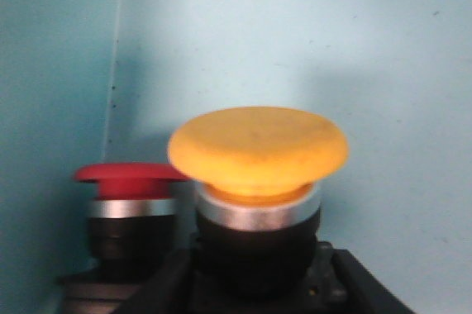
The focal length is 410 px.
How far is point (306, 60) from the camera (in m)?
0.17
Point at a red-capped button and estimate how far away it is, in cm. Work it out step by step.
Location: (121, 181)
Edges: (79, 181), (174, 181)
Span in the image = 174 - 79 = 95 px
Physical span ~ 3.1 cm
Depth = focal length * physical span / span in the image = 410 * 3.1 / 95 = 13.4 cm
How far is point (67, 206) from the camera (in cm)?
15.2
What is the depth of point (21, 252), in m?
0.13
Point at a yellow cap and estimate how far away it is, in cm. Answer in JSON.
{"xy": [258, 152], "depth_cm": 9.5}
